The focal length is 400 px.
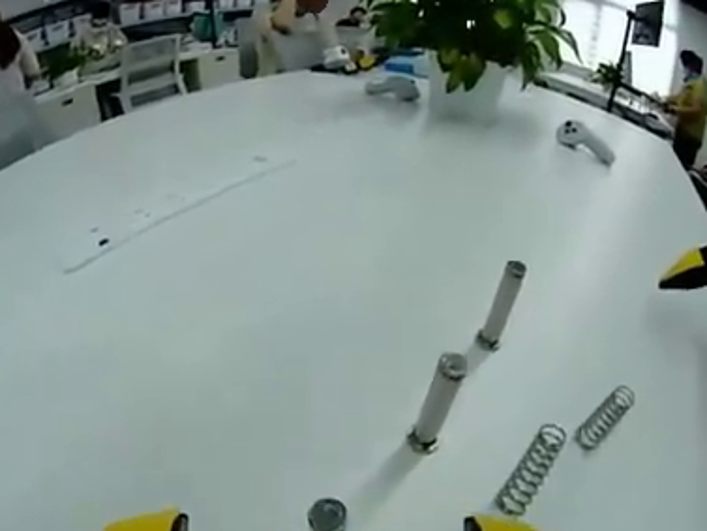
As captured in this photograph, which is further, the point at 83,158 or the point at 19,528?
the point at 83,158

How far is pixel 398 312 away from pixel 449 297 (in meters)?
0.041

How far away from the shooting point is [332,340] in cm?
23.0

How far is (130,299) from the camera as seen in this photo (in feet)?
0.831

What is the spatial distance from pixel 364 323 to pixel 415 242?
107 mm

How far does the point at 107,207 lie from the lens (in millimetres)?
378

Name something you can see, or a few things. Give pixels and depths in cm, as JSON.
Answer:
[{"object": "plant", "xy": [466, 23], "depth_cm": 55.8}]

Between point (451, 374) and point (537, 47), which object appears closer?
point (451, 374)

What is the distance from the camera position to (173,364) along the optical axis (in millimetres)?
207

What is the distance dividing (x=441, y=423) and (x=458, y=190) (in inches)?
12.25

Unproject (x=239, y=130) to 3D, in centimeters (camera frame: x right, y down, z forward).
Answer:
(-17.5, -21.9, 58.6)

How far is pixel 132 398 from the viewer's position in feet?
0.606

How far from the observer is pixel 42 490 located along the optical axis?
0.130 meters

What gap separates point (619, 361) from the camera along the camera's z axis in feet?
0.742

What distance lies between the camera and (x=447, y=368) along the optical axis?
0.142 m

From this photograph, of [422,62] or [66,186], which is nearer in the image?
[66,186]

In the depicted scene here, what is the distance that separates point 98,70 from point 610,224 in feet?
12.114

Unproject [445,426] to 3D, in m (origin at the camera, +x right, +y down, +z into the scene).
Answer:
(0.047, 0.080, 0.184)
